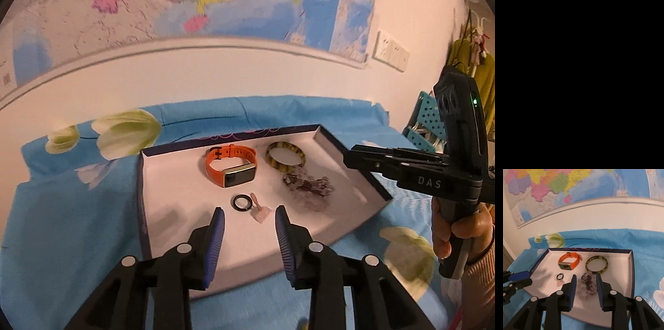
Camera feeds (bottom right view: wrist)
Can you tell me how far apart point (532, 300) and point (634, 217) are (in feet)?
1.01

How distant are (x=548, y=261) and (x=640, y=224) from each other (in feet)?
1.16

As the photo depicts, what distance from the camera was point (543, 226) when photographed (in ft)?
1.30

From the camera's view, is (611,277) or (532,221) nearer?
(611,277)

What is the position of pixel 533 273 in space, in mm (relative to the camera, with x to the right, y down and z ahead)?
(-173, 78, 251)

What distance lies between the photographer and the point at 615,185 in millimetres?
186

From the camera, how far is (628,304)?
59 millimetres

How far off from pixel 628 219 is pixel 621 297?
0.824ft

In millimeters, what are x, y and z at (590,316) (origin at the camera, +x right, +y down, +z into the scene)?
(13, 130, 128)

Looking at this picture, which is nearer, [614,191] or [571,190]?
[614,191]

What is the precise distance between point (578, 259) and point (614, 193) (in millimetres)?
230

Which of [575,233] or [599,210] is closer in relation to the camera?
[599,210]

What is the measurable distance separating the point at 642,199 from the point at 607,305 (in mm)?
278

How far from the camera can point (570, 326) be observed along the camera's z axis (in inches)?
4.65

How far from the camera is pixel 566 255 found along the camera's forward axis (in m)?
0.28

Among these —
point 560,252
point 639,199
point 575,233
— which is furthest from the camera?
point 575,233

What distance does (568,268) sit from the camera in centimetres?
23.5

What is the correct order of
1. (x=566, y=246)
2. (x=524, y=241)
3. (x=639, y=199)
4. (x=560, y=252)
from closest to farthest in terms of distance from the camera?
(x=639, y=199) < (x=560, y=252) < (x=566, y=246) < (x=524, y=241)

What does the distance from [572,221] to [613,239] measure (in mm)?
170

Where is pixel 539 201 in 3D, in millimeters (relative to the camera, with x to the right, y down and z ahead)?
(-201, -221, 308)

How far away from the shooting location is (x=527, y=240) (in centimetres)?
55.6

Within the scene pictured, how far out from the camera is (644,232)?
0.23m

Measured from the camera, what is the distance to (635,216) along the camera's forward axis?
222 mm
